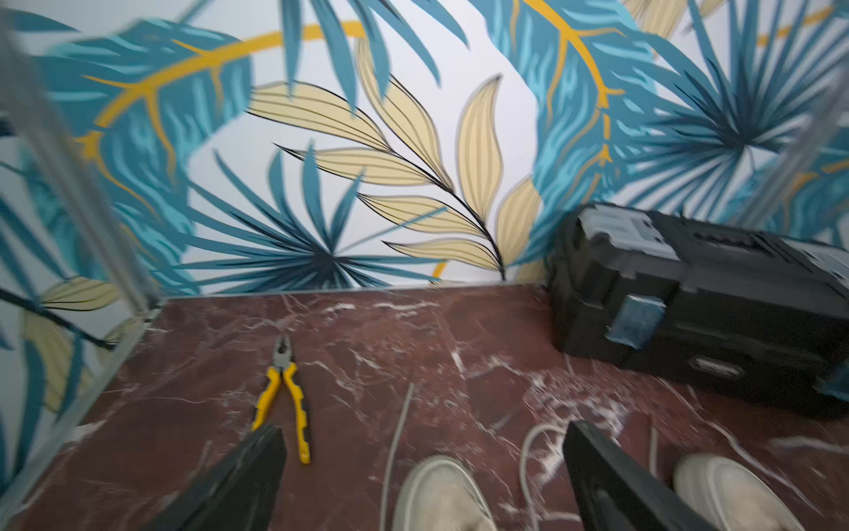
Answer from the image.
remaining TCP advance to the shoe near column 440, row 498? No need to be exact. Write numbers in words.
Nine centimetres
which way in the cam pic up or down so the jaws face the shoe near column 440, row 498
Down
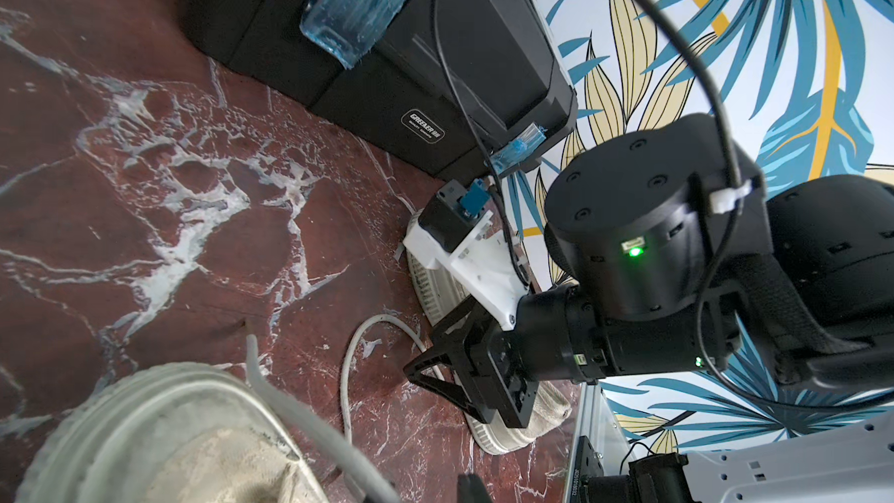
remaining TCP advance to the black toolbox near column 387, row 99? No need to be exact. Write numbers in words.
Twenty-nine centimetres
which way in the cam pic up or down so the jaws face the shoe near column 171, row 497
Down
